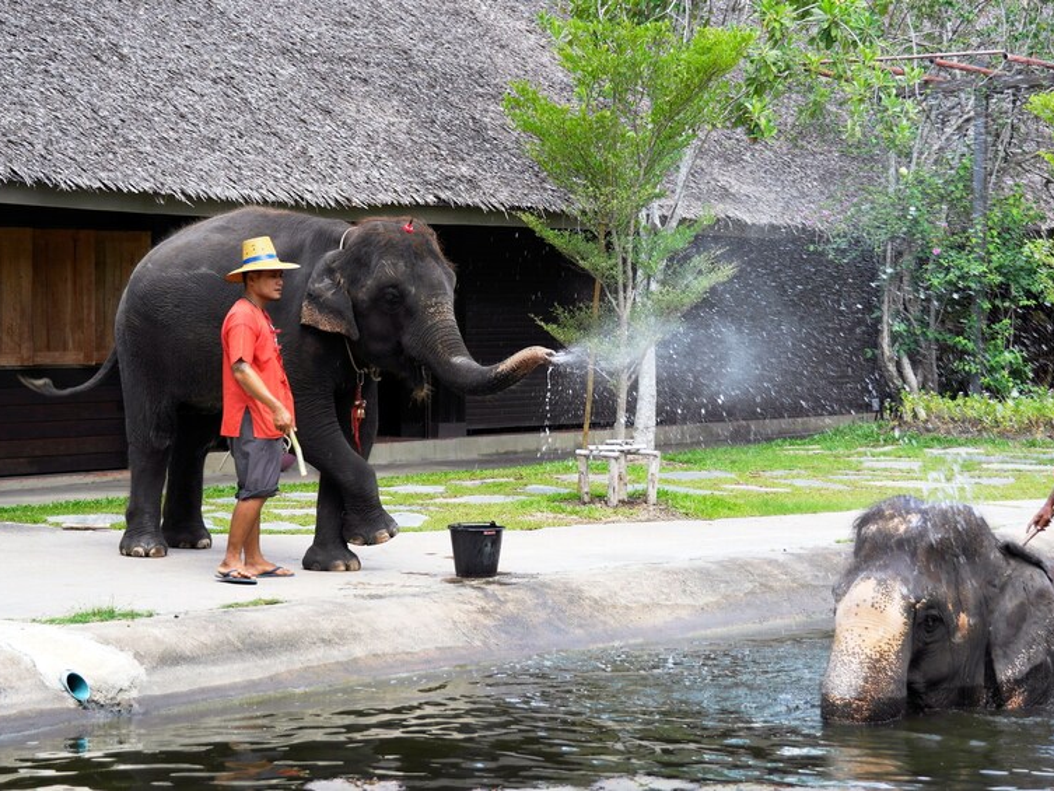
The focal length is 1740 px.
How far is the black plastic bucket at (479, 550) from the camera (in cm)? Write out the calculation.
Endpoints: (476, 523), (476, 579)
Actual size ≈ 30.7 cm
Size in pixels = 579 - 523 = 56 px
Distance = focal length · actual size / size in pixels = 1740 · 30.7 / 56 = 953.9 cm
